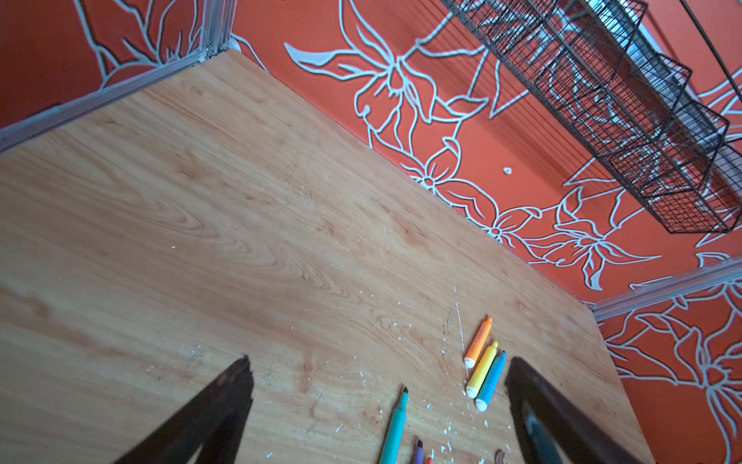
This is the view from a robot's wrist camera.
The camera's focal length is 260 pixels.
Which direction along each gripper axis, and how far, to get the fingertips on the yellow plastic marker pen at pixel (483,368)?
right by 16.4 centimetres, then down by 27.3 centimetres, then forward by 19.7 centimetres
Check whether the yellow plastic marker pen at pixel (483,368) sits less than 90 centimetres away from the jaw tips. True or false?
true
